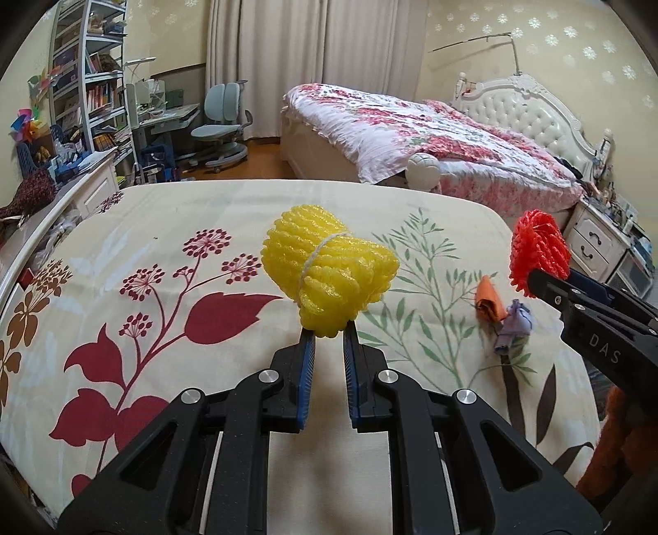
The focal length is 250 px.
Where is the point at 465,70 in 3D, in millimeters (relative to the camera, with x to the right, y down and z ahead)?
(1604, -2305, 2012)

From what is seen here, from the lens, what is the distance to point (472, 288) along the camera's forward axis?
240 mm

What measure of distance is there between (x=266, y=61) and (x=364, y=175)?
7.808ft

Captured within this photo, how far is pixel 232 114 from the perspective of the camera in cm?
193.9

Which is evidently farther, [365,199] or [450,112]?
[450,112]

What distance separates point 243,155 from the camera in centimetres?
210.8

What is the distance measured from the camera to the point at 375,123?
2.580 ft

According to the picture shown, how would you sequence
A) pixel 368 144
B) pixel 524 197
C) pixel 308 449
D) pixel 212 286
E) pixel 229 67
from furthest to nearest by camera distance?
pixel 229 67, pixel 524 197, pixel 368 144, pixel 212 286, pixel 308 449

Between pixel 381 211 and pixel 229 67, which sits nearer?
pixel 381 211

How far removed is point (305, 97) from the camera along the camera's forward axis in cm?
144.5

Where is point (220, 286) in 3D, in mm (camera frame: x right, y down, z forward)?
(-100, 18, 217)

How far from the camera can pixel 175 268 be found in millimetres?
229

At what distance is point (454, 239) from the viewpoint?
304 millimetres

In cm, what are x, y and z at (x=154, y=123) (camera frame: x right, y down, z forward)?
(-132.8, -107.5, 135.1)

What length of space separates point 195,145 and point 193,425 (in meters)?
2.89

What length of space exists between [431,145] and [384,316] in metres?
0.64

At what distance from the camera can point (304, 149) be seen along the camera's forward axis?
1540mm

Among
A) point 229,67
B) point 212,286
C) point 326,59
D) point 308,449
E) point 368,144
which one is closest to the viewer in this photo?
point 308,449

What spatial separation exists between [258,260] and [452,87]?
3.39 m

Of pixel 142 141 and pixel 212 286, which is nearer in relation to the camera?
pixel 212 286

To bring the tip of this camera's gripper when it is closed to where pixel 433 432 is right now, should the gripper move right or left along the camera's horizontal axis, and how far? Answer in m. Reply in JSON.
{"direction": "right", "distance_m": 0.026}

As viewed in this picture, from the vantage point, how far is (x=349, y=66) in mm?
2203

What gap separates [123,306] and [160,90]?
271.4 cm

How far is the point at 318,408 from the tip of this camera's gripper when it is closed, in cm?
6.1

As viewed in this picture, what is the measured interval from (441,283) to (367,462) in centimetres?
18.3

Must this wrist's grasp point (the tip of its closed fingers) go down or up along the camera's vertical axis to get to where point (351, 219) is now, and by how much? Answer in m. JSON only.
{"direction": "up", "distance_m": 0.092}

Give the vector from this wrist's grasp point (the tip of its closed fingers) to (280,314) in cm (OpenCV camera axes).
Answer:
(-4.0, 0.5, 7.1)
